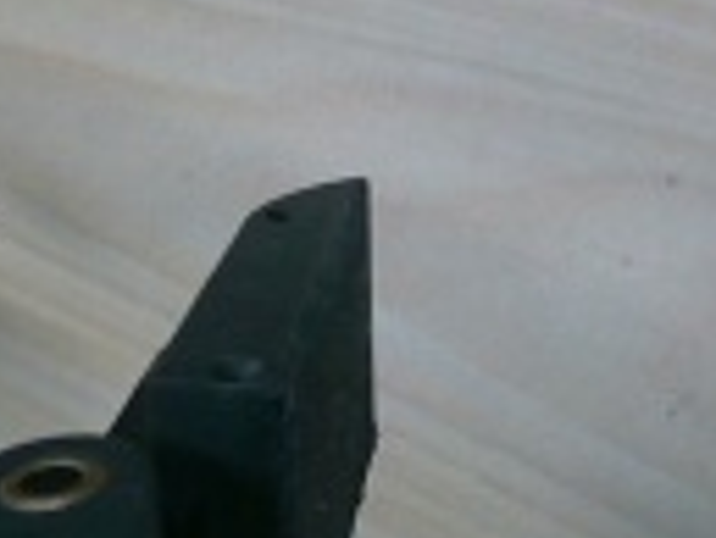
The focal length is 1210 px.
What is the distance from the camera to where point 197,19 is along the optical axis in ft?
0.638

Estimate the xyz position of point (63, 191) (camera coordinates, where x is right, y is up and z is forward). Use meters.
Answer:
(-0.043, 0.012, 0.186)

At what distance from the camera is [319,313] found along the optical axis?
3.28 inches

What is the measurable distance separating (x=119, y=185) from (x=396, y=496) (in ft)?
0.215

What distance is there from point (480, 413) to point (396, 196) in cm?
3.5

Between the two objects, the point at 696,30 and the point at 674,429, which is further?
the point at 696,30

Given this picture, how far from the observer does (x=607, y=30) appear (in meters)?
0.172

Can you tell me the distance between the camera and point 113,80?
0.193 m

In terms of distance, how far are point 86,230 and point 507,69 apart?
0.065 m

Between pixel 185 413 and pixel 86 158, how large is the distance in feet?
0.394

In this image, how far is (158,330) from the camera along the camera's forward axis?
0.558 ft

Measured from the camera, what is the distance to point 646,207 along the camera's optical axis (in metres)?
0.157

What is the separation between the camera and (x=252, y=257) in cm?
9.1

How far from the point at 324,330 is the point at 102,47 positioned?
0.414ft

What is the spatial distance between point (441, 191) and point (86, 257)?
52 mm

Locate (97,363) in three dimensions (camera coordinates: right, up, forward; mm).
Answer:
(-34, -12, 171)

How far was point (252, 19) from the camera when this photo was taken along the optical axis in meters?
0.191

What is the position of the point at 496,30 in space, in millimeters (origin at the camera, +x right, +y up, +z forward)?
(21, 36, 177)

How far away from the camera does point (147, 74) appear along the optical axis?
19.2 cm
